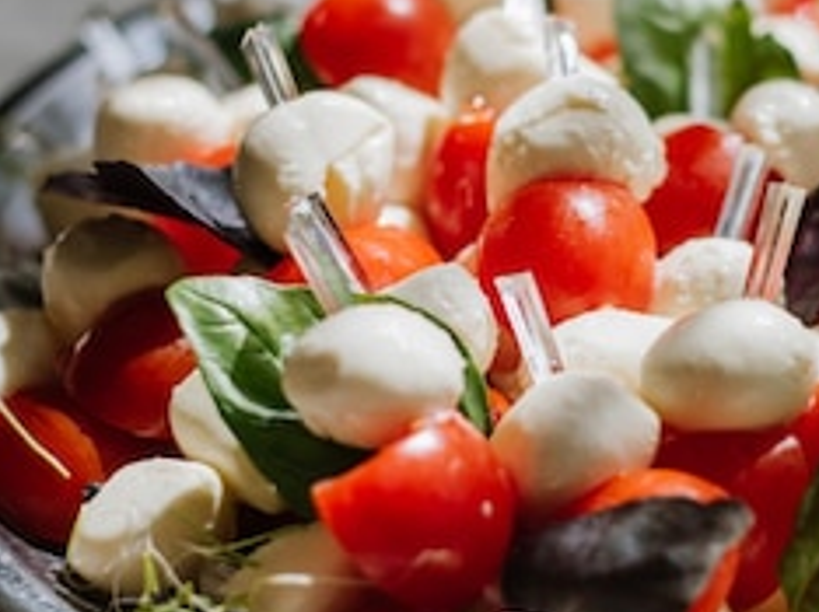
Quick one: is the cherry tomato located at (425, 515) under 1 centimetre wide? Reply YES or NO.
NO

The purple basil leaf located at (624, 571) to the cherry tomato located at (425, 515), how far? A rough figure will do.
3 centimetres

